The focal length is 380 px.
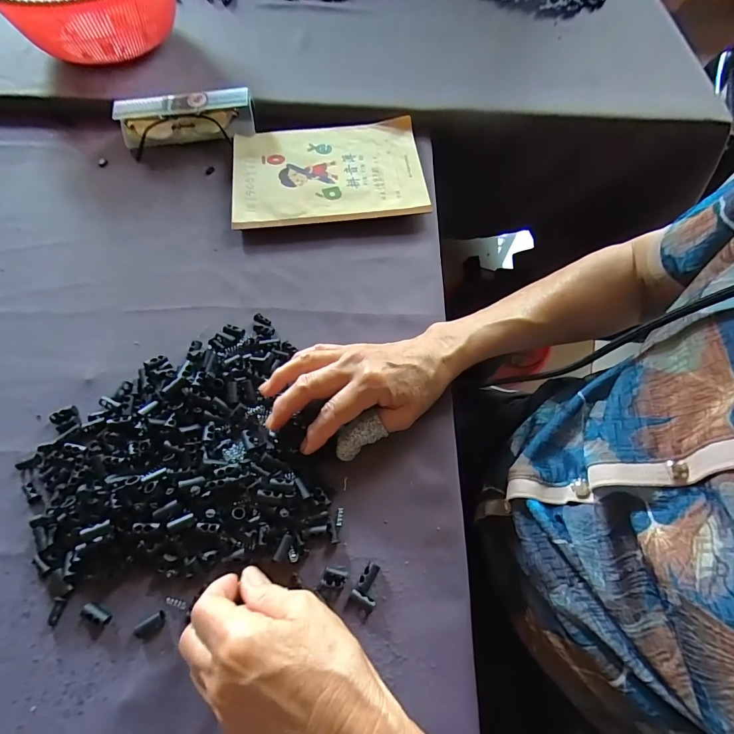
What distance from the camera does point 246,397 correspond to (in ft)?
1.055

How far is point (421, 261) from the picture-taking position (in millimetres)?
398

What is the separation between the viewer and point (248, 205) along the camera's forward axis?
40.5 centimetres

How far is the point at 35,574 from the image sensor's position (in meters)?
0.273

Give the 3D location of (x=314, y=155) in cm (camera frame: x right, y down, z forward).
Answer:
(-6.0, -24.2, 43.9)

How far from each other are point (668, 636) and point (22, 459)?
17.95 inches

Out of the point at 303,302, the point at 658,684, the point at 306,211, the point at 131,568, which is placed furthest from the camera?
the point at 306,211

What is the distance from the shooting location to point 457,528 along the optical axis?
286mm

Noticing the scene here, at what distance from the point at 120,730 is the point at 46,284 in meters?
0.374

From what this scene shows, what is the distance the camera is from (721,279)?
206 millimetres

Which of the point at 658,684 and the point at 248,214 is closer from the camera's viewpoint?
the point at 658,684

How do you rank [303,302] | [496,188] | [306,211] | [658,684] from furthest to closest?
1. [496,188]
2. [306,211]
3. [303,302]
4. [658,684]

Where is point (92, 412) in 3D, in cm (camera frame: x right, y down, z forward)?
(-22.6, 3.7, 31.6)

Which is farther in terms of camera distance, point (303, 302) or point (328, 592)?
point (303, 302)

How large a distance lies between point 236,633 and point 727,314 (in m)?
0.304

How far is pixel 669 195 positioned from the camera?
0.567 m

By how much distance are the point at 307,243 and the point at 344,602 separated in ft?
1.069

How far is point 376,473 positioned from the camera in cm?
30.6

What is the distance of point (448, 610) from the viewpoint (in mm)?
267

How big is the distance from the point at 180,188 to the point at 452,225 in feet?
1.399

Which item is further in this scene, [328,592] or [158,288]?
[158,288]

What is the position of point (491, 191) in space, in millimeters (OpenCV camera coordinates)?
(190, -268, 585)

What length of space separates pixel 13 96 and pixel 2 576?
0.554 meters
